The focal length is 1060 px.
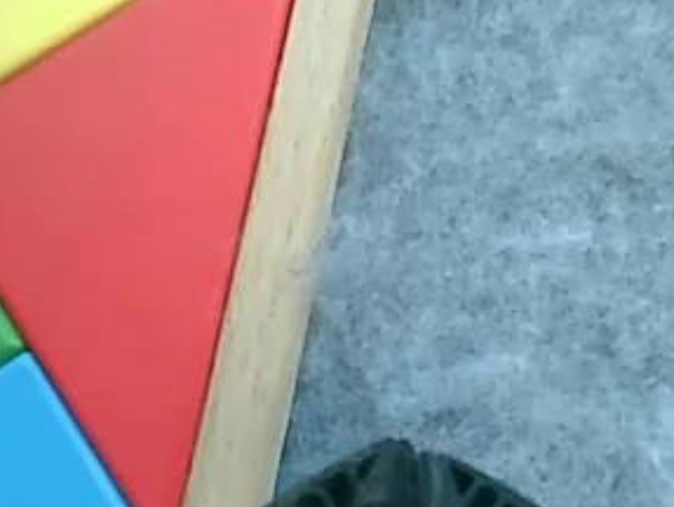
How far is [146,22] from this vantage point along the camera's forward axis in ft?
0.512

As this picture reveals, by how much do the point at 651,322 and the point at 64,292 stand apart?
79 millimetres

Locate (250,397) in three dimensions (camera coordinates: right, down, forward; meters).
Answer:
(-0.011, 0.019, 0.141)

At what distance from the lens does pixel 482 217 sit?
15.0cm

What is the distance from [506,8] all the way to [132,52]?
0.178 ft

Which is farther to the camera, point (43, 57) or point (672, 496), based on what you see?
point (43, 57)

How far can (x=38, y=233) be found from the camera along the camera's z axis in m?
0.150

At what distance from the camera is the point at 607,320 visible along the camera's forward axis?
14.3 cm

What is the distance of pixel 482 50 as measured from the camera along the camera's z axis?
156 millimetres

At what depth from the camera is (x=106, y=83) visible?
15.4 cm

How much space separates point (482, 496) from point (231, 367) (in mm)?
45

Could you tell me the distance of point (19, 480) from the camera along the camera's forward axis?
14.1 centimetres

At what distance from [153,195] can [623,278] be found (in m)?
0.066

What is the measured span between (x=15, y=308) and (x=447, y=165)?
2.42 inches

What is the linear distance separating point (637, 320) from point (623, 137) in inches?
1.07

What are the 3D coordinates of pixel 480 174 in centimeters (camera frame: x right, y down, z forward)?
(2.0, -1.1, 15.1)

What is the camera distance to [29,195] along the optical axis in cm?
15.2

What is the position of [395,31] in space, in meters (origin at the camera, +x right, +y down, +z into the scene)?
(0.009, -0.033, 0.159)

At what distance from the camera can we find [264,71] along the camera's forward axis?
15.2 cm
